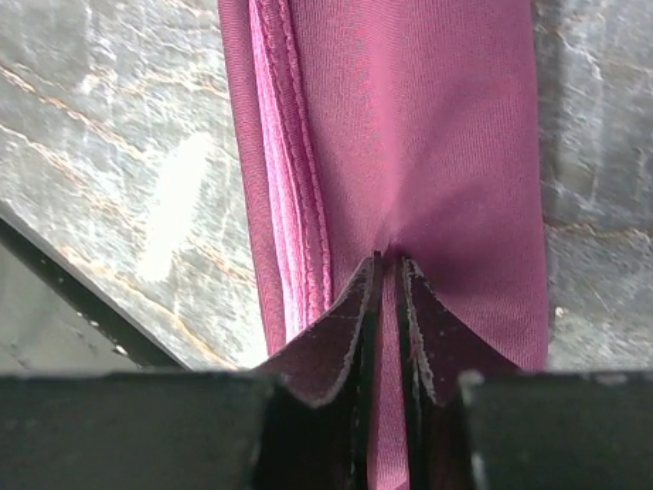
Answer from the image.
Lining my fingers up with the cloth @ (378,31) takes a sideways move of 2 mm to the left.
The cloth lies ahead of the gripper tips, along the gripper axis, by 33 mm.
